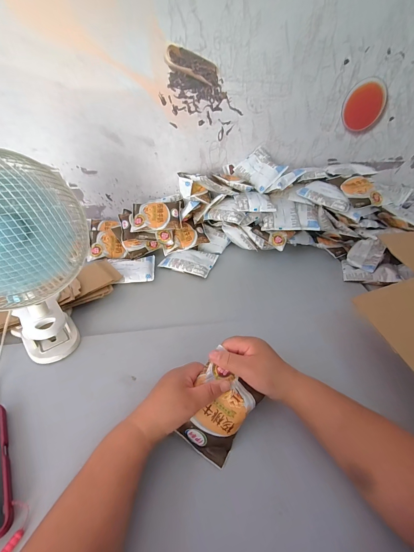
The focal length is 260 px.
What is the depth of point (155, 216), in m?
0.698
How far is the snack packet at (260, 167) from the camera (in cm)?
72.3
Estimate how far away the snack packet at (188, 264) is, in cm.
70.3
